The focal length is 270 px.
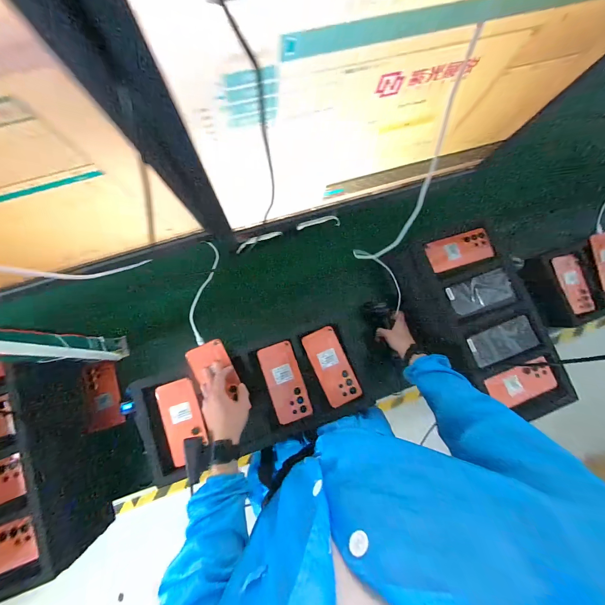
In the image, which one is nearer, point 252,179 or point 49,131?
point 49,131

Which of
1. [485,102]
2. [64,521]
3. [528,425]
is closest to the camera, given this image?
[485,102]

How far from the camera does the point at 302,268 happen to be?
0.65 m

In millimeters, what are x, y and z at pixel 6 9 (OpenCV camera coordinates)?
(-98, -98, 91)

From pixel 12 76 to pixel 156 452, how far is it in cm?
63.8

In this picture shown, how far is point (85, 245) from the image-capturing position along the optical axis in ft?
1.08

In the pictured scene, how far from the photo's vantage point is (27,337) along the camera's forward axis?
1.675 ft

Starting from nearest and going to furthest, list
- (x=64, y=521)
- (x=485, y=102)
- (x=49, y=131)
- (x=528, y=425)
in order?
(x=49, y=131)
(x=485, y=102)
(x=528, y=425)
(x=64, y=521)

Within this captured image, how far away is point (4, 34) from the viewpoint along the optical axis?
0.322ft

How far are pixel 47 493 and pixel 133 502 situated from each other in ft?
3.38

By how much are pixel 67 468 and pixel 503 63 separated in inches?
37.21

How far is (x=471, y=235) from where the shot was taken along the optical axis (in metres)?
0.71

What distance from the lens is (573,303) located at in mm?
753

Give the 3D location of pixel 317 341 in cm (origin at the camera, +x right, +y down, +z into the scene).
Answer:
(3.4, 9.0, 63.3)

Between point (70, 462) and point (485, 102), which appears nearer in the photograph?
point (485, 102)

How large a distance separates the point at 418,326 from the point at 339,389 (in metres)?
0.27

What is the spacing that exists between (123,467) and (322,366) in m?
0.59

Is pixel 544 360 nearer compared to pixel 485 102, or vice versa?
pixel 485 102

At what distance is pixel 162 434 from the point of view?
58.4 centimetres

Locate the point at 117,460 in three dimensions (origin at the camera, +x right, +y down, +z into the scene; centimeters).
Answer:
(-47.5, 40.6, 70.5)

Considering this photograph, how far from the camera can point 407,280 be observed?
2.385 feet

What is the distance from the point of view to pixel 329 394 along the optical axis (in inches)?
24.10

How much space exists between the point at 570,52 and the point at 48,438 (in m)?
0.97
